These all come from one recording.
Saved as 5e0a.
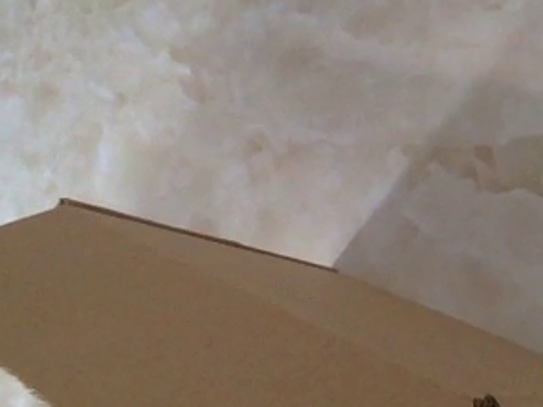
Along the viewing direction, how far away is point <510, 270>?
11.3 inches
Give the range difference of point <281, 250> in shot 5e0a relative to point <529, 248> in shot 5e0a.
3.2 inches
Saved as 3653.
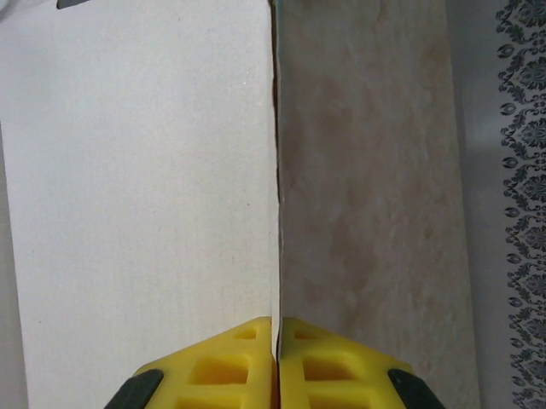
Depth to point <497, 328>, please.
17.4 inches
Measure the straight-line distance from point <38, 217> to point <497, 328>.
20.6 inches
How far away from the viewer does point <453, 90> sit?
14.9 inches
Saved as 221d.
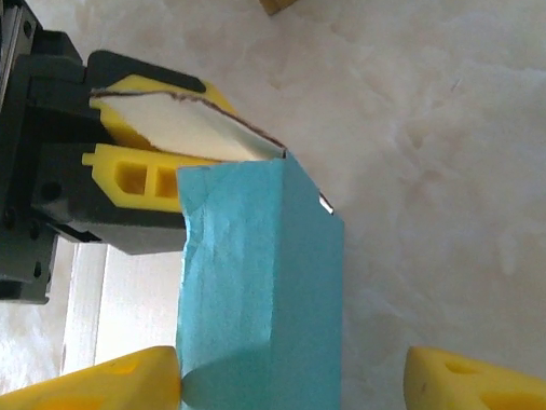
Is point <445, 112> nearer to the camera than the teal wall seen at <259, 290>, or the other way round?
The teal wall seen at <259, 290>
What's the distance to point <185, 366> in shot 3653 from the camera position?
2.6 inches
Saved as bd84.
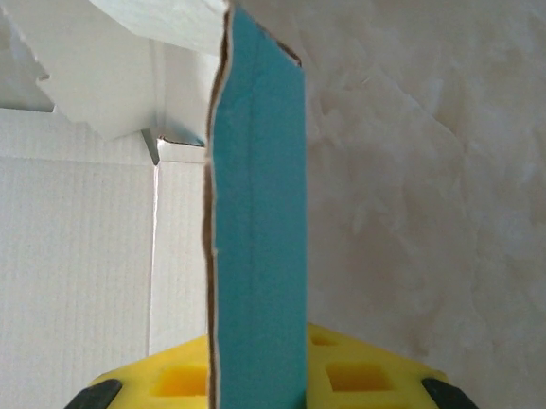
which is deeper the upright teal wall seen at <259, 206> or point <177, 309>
Point <177, 309>
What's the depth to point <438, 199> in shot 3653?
14.5 inches
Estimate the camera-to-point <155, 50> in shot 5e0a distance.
18.2 inches
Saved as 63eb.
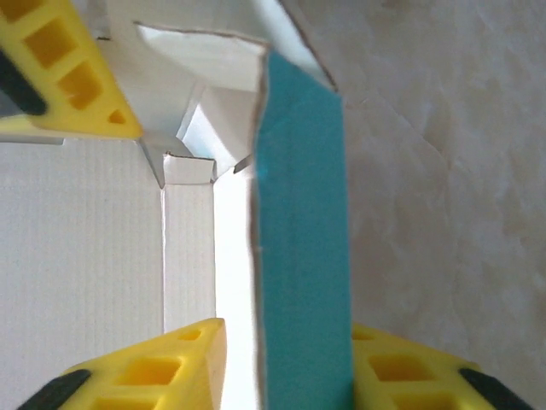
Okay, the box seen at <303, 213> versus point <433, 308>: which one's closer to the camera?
The box seen at <303, 213>
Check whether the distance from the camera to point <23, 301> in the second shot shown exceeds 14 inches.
No
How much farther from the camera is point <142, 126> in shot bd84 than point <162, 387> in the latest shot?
4.6 inches
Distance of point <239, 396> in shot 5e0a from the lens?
5.5 inches
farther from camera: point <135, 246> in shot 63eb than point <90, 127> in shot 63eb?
Yes
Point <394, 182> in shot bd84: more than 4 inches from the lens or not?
Yes
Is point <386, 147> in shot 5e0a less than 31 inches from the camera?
Yes
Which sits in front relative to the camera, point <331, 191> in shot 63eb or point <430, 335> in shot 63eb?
Point <331, 191> in shot 63eb
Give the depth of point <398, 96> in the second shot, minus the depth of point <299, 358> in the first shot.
6.3 inches
